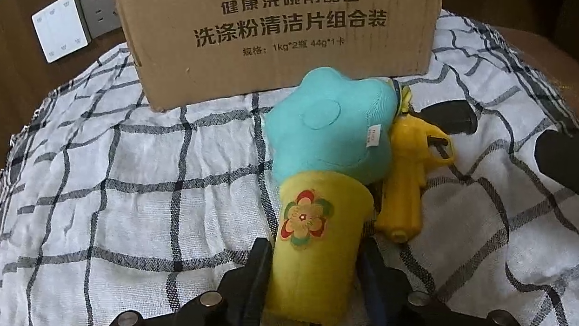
- If the teal star-shaped toy were slid to the yellow plastic cup, which way would it move in the image, down or up?
- down
- Is the yellow plastic cup too wide for a parallel gripper with a 18 mm stroke?
- yes
